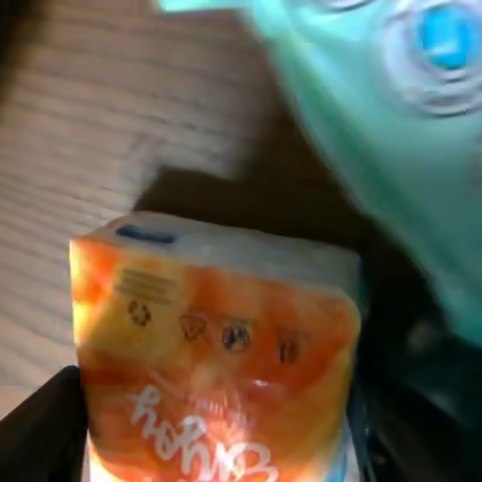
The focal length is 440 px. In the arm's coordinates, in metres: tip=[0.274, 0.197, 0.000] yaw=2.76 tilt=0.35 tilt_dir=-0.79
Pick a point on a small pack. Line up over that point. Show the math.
Small pack: pixel (216, 362)
Spot straight below the gripper: (204, 398)
Offset right in the picture ≈ 0.007 m
Offset up in the picture ≈ 0.019 m
Picture right, in the arm's axes = (cos(yaw), sin(yaw)) = (cos(2.76), sin(2.76)) = (-0.928, 0.372)
Picture up, in the arm's axes = (-sin(yaw), cos(yaw)) = (-0.372, -0.928)
Move = offset right × picture right + offset up × picture up = 0.007 × (-0.928, 0.372) + 0.019 × (-0.372, -0.928) = (-0.014, -0.015) m
Target = tip + move = (0.274, 0.197) + (-0.014, -0.015) = (0.260, 0.182) m
Distance to move = √((-0.014)² + (-0.015)²) = 0.021 m
Lined up before moving (within 0.02 m)? 0.021 ≥ 0.02, so no
